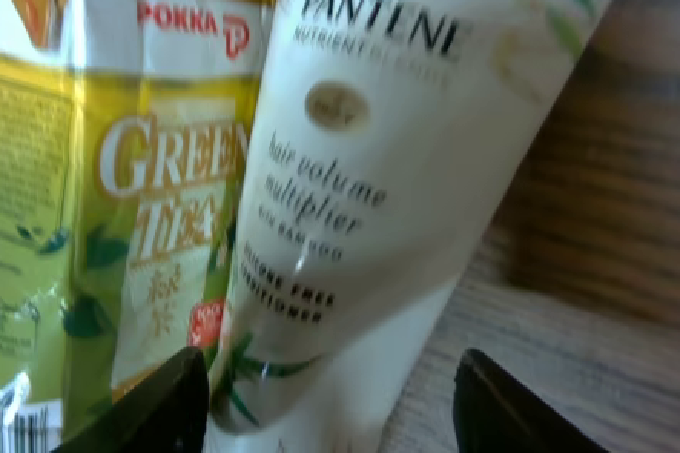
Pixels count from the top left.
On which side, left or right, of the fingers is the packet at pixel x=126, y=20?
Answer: left
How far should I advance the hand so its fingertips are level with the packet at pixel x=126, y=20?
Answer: 2.2 cm
